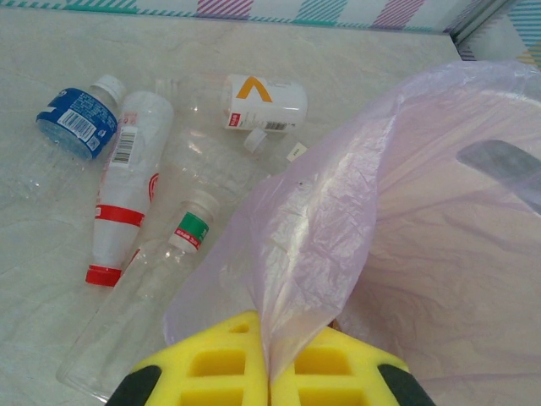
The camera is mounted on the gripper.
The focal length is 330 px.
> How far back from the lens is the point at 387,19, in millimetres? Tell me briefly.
About 644 mm.
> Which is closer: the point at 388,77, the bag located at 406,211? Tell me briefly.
The bag located at 406,211, I think.
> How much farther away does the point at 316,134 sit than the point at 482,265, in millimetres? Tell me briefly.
Close to 241 mm.
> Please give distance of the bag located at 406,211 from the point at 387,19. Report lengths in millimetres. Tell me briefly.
~546 mm
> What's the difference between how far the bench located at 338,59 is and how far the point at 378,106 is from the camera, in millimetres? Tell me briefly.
Just about 461 mm.
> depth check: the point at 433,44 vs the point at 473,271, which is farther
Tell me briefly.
That would be the point at 433,44.
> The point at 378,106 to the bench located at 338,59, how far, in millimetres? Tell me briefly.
Close to 517 mm.
